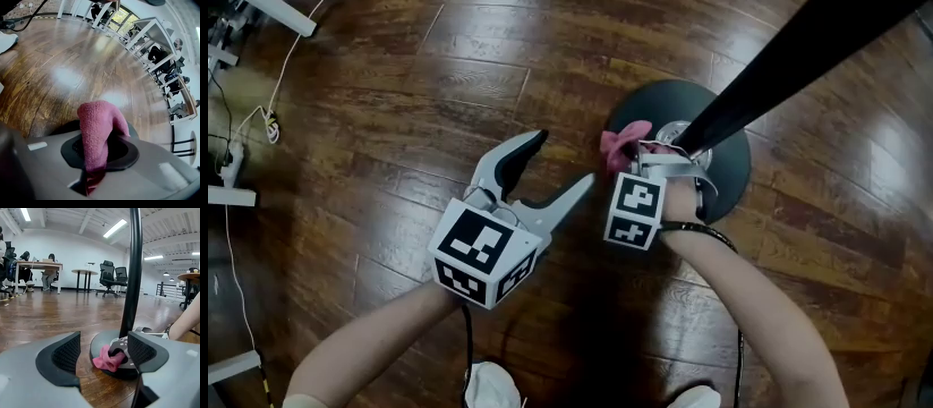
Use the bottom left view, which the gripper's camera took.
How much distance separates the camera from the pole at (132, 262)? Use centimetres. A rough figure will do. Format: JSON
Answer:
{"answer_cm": 21}
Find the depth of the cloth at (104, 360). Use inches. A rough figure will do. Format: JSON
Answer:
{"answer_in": 8}
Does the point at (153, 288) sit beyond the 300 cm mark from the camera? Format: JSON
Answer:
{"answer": true}
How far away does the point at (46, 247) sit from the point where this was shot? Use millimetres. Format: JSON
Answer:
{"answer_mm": 1952}
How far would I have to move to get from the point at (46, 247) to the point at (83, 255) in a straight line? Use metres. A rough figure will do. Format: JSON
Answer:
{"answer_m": 1.55}
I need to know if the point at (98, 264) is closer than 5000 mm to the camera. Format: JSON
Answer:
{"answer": true}
